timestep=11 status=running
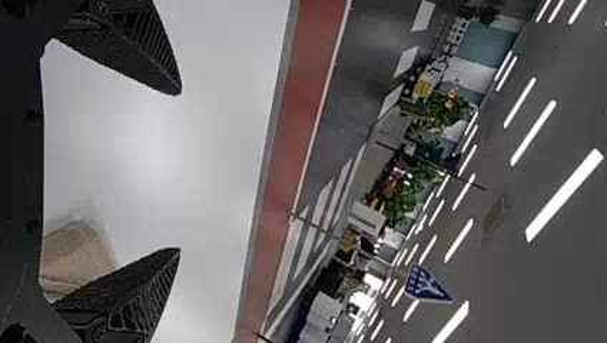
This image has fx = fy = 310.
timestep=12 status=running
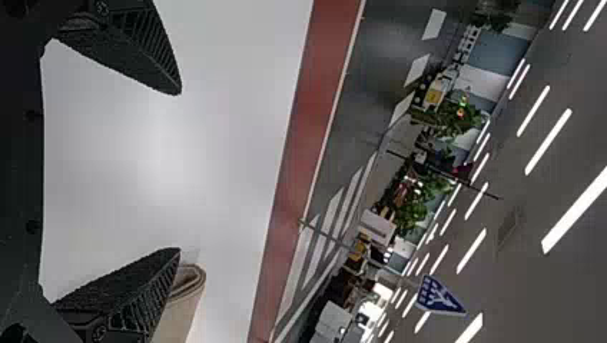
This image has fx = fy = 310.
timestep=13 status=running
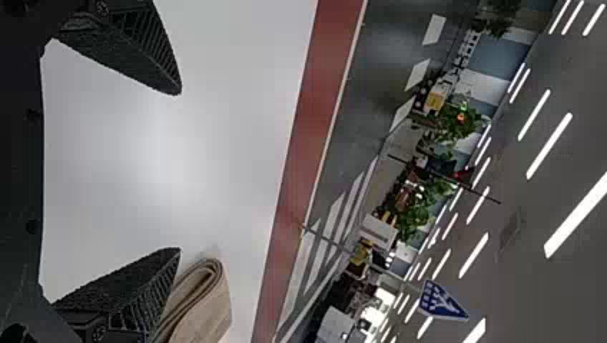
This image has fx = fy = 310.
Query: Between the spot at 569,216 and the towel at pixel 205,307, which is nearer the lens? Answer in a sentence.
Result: Between the towel at pixel 205,307 and the spot at 569,216, the lens is nearest to the towel at pixel 205,307.
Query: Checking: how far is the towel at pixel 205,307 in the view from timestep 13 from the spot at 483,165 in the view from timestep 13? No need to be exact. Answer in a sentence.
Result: The estimated distance from the spot at 483,165 in the view from timestep 13 to the towel at pixel 205,307 in the view from timestep 13 is 10.7 meters.
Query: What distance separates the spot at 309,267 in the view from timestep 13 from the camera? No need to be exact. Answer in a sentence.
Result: The spot at 309,267 in the view from timestep 13 appears at a camera distance of 5.4 meters.
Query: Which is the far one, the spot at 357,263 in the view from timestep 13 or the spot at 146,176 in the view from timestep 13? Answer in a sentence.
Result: Between the spot at 357,263 in the view from timestep 13 and the spot at 146,176 in the view from timestep 13, the greater distance from the camera belongs to the spot at 357,263 in the view from timestep 13.
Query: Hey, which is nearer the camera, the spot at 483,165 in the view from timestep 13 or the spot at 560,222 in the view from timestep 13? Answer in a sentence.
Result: Weighing the spot at 483,165 in the view from timestep 13 against the spot at 560,222 in the view from timestep 13 for camera distance, the nearer is the spot at 560,222 in the view from timestep 13.
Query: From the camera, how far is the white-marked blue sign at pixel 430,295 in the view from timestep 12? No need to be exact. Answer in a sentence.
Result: The white-marked blue sign at pixel 430,295 in the view from timestep 12 lies at roughly 3.2 meters from the camera.
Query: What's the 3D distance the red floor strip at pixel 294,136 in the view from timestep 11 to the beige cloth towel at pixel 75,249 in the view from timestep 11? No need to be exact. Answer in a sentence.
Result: The Euclidean distance from the red floor strip at pixel 294,136 in the view from timestep 11 to the beige cloth towel at pixel 75,249 in the view from timestep 11 measures 2.7 meters.
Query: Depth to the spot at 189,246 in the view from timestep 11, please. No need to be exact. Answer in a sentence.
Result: The spot at 189,246 in the view from timestep 11 is at a depth of 0.5 meters.
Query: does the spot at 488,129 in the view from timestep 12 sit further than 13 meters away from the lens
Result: no
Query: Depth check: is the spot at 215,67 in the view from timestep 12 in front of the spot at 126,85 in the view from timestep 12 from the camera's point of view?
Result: no
